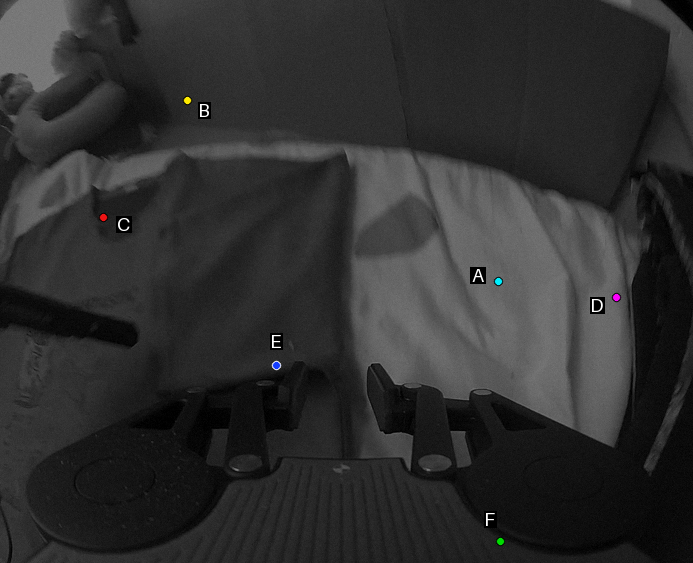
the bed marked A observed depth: 21.0 centimeters
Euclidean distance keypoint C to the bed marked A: 44.7 centimeters
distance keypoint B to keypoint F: 65.5 centimeters
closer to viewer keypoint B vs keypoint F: Keypoint F
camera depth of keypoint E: 19.5 centimeters
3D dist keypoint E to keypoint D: 24.7 centimeters
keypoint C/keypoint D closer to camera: Keypoint D
